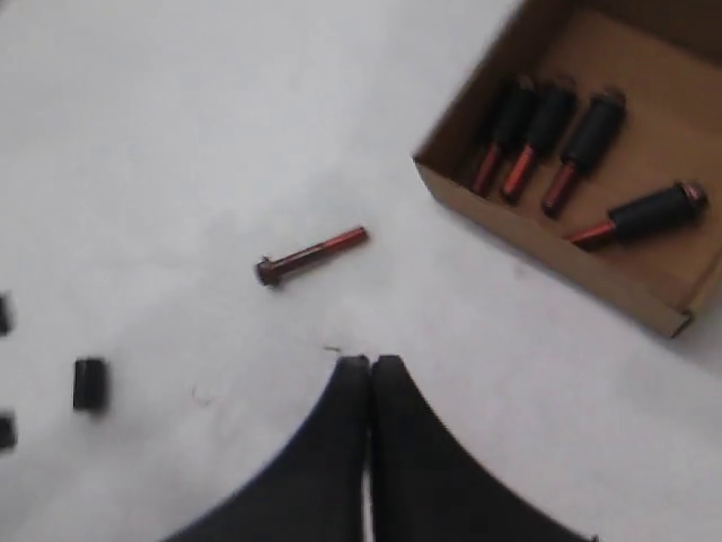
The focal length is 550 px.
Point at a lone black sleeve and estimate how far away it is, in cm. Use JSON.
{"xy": [91, 385], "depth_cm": 34.6}
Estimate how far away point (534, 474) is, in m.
0.28
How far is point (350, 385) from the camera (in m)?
0.10
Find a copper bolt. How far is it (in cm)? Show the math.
Location: (310, 255)
Edges: (258, 275), (367, 239)
Size in pixels = √((367 - 258)² + (275 - 239)²) = 115 px
Real size ≈ 7.0 cm
Distance = focal length × real size / size in pixels = 550 × 7.0 / 115 = 33.5 cm
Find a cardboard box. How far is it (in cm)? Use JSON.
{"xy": [542, 242], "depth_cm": 26.5}
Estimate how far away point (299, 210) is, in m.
0.35
